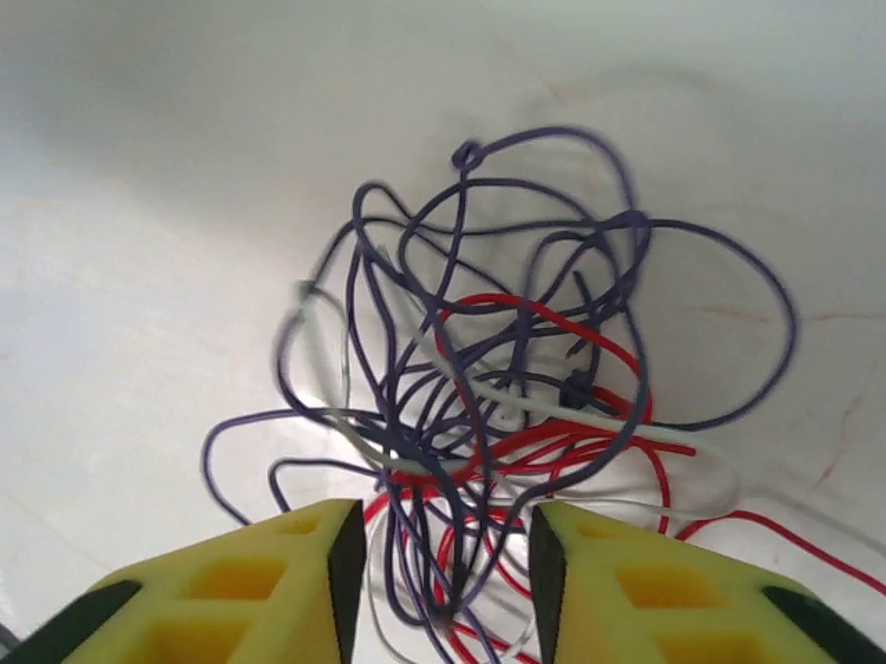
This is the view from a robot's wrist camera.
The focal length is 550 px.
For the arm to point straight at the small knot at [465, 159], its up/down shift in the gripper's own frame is 4.9 centimetres up.
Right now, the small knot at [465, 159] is 9.0 centimetres from the gripper tips.
